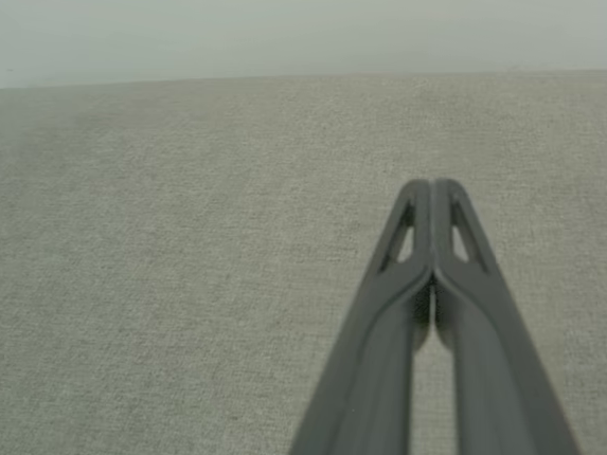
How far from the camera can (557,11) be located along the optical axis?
0.558 metres

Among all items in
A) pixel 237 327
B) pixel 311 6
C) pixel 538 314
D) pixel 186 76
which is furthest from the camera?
pixel 186 76

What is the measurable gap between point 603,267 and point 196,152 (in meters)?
0.301

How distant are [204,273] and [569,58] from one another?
536 millimetres

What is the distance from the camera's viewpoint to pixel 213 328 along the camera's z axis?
0.285m

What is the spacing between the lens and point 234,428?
0.247 m

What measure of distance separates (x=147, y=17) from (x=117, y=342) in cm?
58.9

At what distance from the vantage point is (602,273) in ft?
0.817

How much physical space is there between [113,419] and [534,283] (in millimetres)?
209

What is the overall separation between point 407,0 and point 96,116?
0.373 metres

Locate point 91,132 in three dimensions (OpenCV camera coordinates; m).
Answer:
(-0.177, -0.083, 0.483)

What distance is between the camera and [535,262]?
0.865ft

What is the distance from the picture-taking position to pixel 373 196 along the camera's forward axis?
332mm

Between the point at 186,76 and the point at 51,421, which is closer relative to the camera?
the point at 51,421

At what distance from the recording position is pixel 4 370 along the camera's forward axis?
302 mm

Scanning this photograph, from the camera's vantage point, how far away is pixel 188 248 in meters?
0.334

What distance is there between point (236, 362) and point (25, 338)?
0.121m

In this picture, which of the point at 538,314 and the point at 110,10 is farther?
the point at 110,10

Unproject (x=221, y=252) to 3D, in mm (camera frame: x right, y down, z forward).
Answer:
(-46, 13, 324)

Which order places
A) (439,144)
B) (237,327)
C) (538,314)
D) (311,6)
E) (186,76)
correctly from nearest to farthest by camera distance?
(538,314) < (237,327) < (439,144) < (311,6) < (186,76)

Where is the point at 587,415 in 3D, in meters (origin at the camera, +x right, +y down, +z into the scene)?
(0.118, 0.081, 0.206)

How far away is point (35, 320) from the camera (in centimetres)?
32.2

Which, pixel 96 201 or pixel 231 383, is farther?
pixel 96 201
